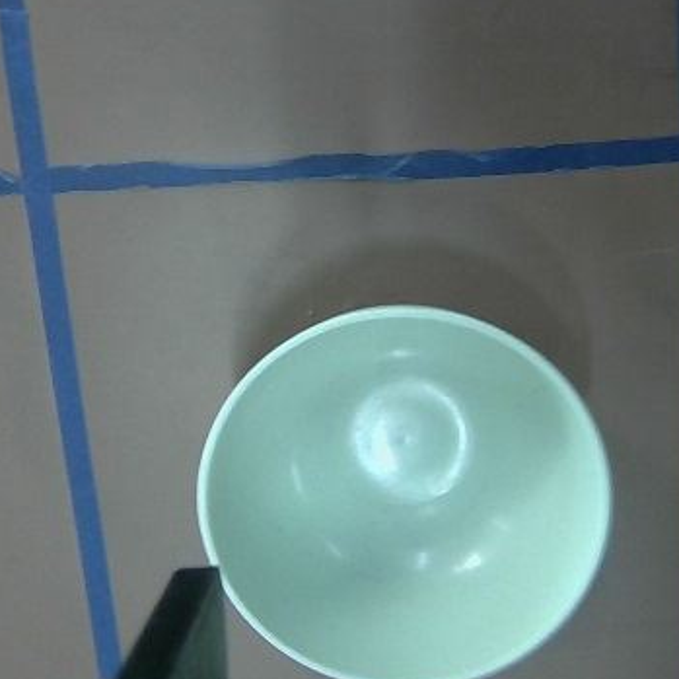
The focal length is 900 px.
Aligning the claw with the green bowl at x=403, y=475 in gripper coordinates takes 0.8 inches to the left and 1.7 inches down.
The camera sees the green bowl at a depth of 13.4 inches.
